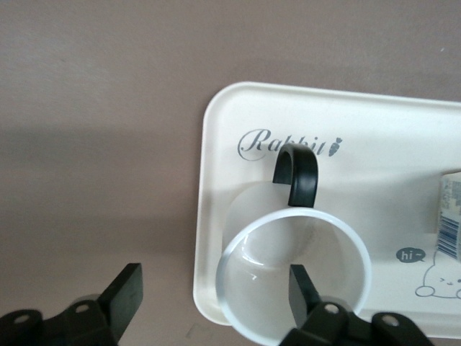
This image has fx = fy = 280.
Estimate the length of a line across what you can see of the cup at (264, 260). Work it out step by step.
Actual span ≈ 8.2 cm
Edge pixels: (216, 288), (338, 219)
Span in the image = √((338 − 216)² + (288 − 219)²) = 140 px
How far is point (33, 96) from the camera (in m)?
0.223
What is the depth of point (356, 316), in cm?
11.0
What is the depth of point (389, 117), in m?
0.230
